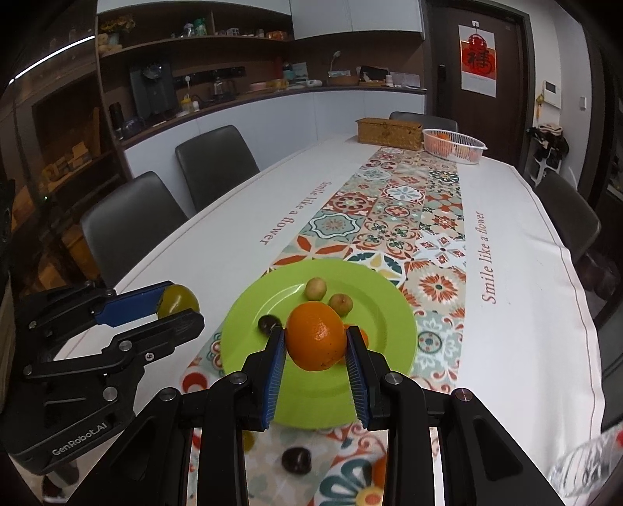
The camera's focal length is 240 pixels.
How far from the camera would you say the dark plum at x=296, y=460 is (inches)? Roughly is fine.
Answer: 6
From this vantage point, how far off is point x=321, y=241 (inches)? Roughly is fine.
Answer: 16
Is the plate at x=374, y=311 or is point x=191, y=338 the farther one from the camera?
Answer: plate at x=374, y=311
